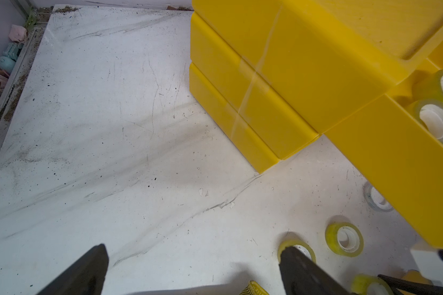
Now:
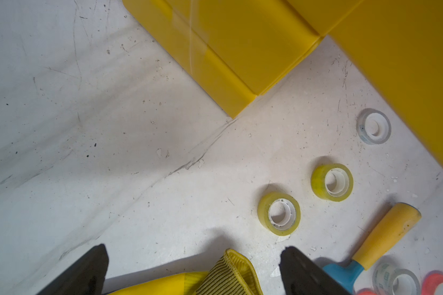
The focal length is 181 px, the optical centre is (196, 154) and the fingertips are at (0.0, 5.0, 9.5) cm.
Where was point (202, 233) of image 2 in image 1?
[229, 265]
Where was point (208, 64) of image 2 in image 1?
[246, 135]
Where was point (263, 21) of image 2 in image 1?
[286, 120]
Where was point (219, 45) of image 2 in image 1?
[257, 126]
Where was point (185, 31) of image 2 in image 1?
[234, 114]
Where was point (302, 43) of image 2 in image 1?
[309, 135]
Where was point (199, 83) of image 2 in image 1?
[236, 145]
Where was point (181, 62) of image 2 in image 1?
[224, 129]
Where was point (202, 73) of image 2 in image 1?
[239, 139]
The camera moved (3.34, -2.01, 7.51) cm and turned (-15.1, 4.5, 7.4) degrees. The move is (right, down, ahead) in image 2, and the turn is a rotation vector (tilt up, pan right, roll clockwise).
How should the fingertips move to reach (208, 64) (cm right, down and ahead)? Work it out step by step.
In image 1: (246, 135)
Lens distortion: small
With the camera's turn undone = (246, 135) rotated by (15.1, -4.5, -7.4) degrees = (228, 79)
Disparity in x = 228 - 208 = 20 px
Pixels from centre = 228 - 196 = 32 px
Depth = (focal length × move right - pixels from centre × move ahead) / disparity = (181 × 3.34 - 32 × 7.51) / 20 = (604.54 - 240.32) / 20 = 364.22 / 20 = 18.2 cm
Right of the camera ≈ 1.2 cm
Down from the camera ≈ -8.5 cm
Offset = (right, down, depth) - fingertips = (1.2, -8.5, 18.2) - (0.0, 5.0, 9.5) = (1.2, -13.5, 8.7) cm
Between the fingers? no
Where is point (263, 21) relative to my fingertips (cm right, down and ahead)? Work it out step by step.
In image 1: (286, 120)
Lens distortion: small, but non-square pixels can throw off triangulation
Depth by eye ≈ 10.7 cm
Right of the camera ≈ 4.0 cm
Down from the camera ≈ -7.4 cm
Offset = (right, down, depth) - fingertips = (4.0, -7.4, 10.7) - (0.0, 5.0, 9.5) = (4.0, -12.4, 1.2) cm
Between the fingers? no
